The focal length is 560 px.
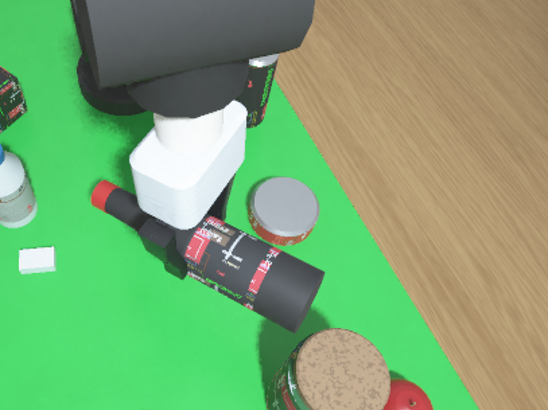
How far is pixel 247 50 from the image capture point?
293mm

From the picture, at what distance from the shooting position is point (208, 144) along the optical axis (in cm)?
38.0

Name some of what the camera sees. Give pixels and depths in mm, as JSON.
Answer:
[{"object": "can", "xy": [283, 210], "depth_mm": 696}, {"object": "block", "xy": [38, 260], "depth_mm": 630}, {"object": "bottle", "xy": [230, 261], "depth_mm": 488}]

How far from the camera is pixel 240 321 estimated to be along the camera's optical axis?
655 millimetres

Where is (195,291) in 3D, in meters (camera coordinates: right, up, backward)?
(-0.093, -0.102, -0.663)

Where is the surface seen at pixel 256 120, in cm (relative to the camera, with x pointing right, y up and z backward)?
(-2.5, 11.7, -77.5)

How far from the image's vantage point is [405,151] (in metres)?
1.826

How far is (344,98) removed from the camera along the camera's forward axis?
1.895 meters

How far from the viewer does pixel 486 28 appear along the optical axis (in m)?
2.155

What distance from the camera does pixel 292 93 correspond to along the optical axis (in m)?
1.874

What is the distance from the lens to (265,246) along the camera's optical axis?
0.502 m
